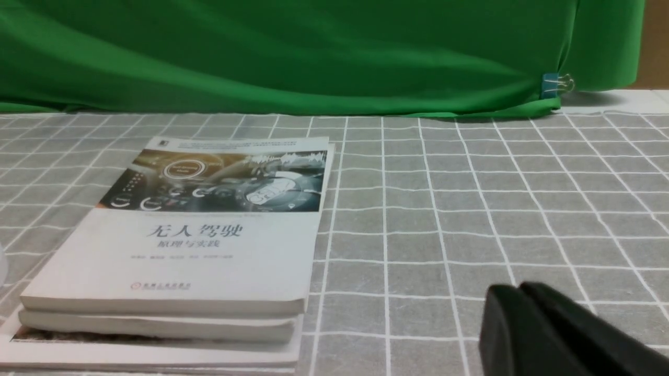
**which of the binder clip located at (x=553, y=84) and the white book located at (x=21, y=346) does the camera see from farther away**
the binder clip

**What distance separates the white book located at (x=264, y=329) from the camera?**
0.307 metres

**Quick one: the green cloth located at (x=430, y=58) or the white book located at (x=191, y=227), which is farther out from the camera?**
the green cloth

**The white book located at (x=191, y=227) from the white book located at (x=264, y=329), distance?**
0.121 metres

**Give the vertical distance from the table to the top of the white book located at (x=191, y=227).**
0.030 metres

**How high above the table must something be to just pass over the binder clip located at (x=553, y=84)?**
0.034 metres

